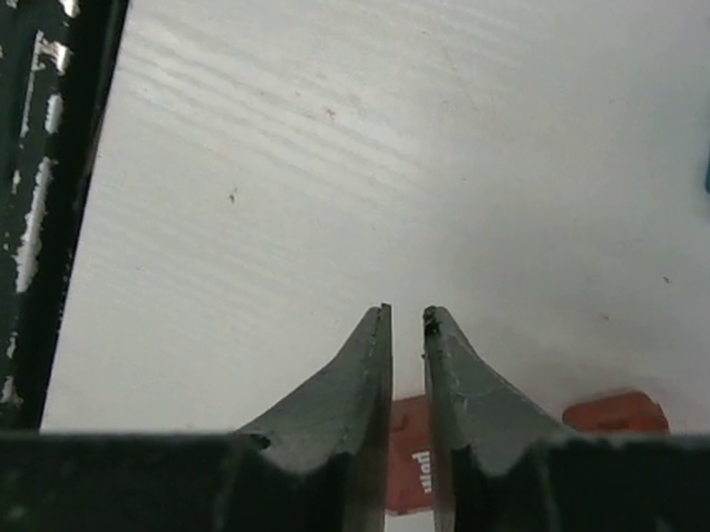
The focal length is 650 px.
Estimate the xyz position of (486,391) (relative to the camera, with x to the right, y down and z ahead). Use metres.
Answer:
(0.019, 0.018, 0.094)

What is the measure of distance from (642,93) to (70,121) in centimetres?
16.6

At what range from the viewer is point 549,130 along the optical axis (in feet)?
0.565

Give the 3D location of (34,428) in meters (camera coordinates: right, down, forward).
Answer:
(-0.115, 0.058, 0.245)

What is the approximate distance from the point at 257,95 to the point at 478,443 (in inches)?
5.49

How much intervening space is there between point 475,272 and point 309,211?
0.053m

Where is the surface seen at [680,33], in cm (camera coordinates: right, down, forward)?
(8.4, -6.0, 15.7)

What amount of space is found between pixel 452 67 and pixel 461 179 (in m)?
0.031

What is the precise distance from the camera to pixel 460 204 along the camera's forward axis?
0.604 feet

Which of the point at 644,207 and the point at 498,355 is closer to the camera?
the point at 644,207

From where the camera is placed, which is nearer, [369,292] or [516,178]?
[516,178]

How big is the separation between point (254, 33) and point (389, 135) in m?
0.047

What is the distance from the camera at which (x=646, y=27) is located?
159mm

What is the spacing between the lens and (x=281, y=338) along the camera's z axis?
0.691 feet

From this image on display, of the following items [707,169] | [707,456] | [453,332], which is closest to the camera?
[707,456]

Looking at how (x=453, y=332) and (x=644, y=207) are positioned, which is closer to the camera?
(x=453, y=332)

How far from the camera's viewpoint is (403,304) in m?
0.198

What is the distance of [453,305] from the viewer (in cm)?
19.5

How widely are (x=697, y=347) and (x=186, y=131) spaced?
0.537ft

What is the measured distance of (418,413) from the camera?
194mm

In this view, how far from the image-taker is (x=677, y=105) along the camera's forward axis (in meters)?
0.163

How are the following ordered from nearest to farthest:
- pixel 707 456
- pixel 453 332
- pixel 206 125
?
pixel 707 456 < pixel 453 332 < pixel 206 125

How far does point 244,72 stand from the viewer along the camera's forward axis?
0.609ft
